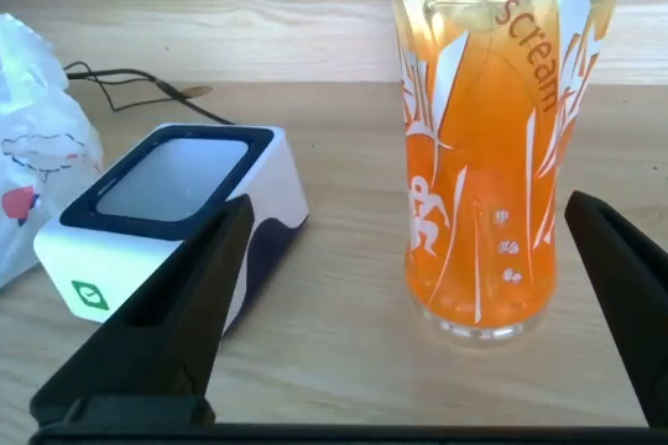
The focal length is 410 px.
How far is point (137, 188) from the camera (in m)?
0.228
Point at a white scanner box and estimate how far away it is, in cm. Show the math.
Location: (196, 165)
Opposite edges: (87, 318), (287, 143)
Apparent size = √((287 - 87)² + (318 - 143)²) = 266 px
Physical size ≈ 14.5 cm
Depth = focal length · physical size / apparent size = 410 · 14.5 / 266 = 22.3 cm
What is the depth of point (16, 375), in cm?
21.1
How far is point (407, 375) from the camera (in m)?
0.191
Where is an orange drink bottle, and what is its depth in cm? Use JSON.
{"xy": [499, 56], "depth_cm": 11.5}
